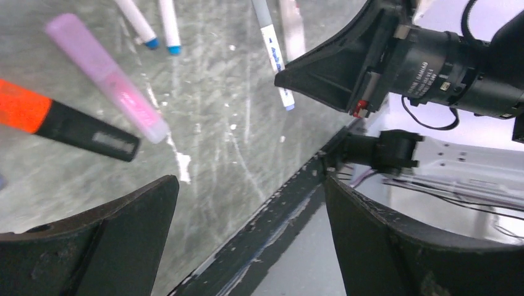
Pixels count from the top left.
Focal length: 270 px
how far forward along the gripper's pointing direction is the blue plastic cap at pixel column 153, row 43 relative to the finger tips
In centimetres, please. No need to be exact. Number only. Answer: 14
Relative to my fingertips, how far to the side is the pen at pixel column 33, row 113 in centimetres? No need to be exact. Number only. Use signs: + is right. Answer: -15
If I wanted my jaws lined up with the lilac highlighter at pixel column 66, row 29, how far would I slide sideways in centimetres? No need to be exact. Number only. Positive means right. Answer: -13
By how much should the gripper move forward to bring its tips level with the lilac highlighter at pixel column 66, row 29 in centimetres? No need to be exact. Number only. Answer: 10
